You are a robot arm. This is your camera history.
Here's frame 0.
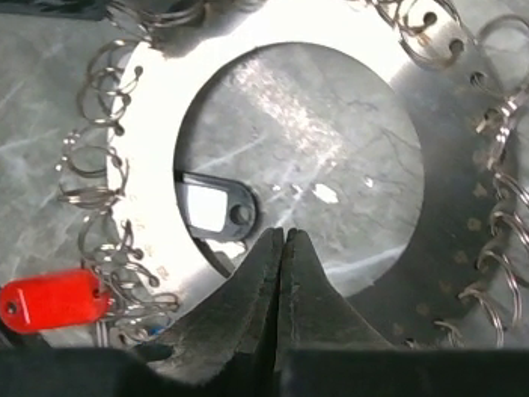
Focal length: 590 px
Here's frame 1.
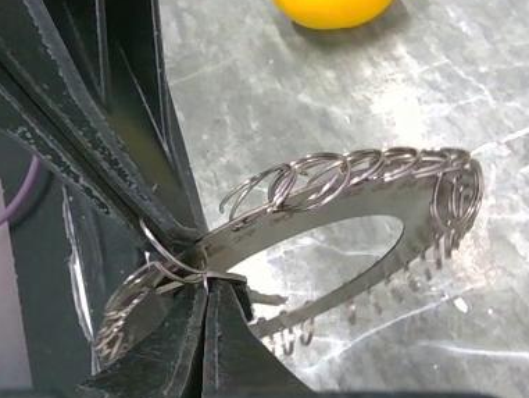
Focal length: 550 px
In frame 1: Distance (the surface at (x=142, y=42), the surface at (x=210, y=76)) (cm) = 27.8
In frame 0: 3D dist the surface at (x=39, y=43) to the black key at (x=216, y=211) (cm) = 9.9
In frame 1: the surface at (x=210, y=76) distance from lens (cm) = 41.9
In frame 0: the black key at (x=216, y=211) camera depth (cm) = 21.0
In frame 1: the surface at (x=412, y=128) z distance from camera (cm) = 36.2
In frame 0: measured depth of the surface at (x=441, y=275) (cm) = 18.2
